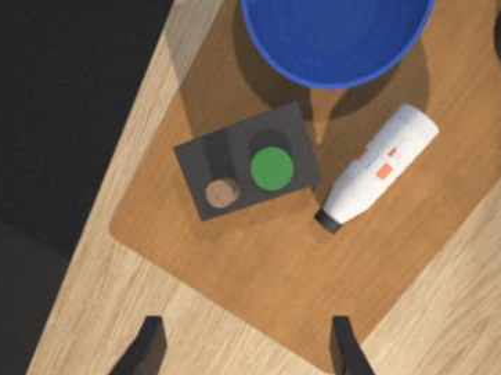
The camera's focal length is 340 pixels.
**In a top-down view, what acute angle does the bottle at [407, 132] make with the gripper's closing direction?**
51°

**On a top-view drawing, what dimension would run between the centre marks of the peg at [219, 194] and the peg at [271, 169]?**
4.8 centimetres

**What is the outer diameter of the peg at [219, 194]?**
2.4 centimetres

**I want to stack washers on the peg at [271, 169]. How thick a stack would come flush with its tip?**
0.8 centimetres

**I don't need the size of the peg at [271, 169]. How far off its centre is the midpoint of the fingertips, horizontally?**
6.3 centimetres

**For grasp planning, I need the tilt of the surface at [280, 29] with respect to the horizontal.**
42°

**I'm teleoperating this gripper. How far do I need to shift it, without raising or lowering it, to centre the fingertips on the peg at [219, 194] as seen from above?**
6.5 centimetres

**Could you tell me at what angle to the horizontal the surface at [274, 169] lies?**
0°

